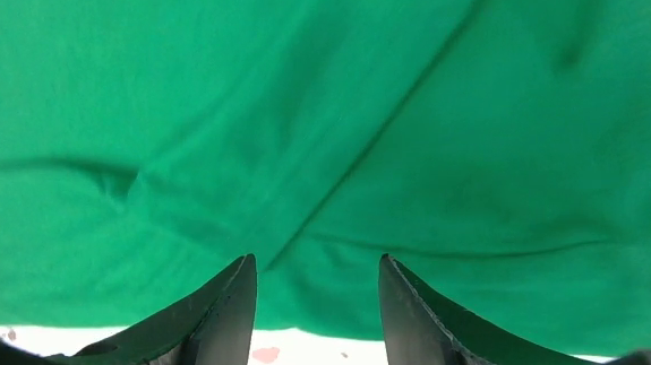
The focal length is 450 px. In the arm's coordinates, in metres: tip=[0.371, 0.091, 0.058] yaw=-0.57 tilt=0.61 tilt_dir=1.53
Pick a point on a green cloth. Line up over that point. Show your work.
Green cloth: pixel (177, 105)
Spot straight below the gripper: (352, 220)
Gap right in the picture ≈ -0.080 m
Gap up in the picture ≈ 0.045 m
Picture right, in the arm's axes = (cos(yaw), sin(yaw)) = (cos(-0.57), sin(-0.57)) = (0.842, -0.540)
Picture up, in the arm's axes = (-sin(yaw), cos(yaw)) = (0.540, 0.842)
Move = gap right × picture right + gap up × picture up = -0.080 × (0.842, -0.540) + 0.045 × (0.540, 0.842) = (-0.043, 0.081) m
Target = tip + move = (0.371, 0.091) + (-0.043, 0.081) = (0.328, 0.172) m
Distance to move = √((-0.043)² + 0.081²) = 0.092 m
Lined up before moving (within 0.02 m)? 0.092 ≥ 0.02, so no
